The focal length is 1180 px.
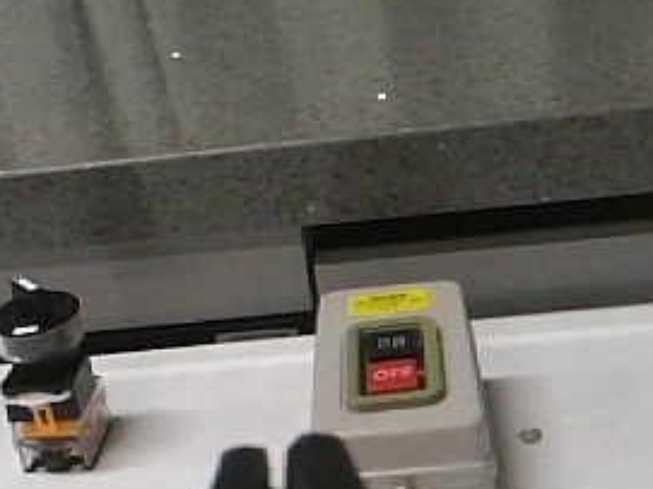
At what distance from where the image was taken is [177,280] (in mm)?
541

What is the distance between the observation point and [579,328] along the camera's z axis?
521 millimetres

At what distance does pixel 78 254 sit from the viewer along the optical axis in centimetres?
52.9

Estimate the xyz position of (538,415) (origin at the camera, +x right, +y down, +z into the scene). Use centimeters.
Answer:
(8.1, 6.6, 46.4)

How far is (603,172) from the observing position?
1.630ft

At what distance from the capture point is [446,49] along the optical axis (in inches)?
23.66

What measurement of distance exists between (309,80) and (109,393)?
0.596 ft

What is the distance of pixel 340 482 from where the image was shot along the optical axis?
10.3 centimetres

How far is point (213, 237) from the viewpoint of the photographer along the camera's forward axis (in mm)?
527

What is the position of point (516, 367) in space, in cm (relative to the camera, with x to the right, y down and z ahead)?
(7.9, 5.1, 49.8)

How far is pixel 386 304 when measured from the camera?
450mm

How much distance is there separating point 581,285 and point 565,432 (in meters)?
0.100

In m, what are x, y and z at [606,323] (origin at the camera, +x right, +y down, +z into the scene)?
(0.121, 0.034, 0.522)

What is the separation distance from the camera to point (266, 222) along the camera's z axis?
51.4cm

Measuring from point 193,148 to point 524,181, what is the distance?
0.141 m
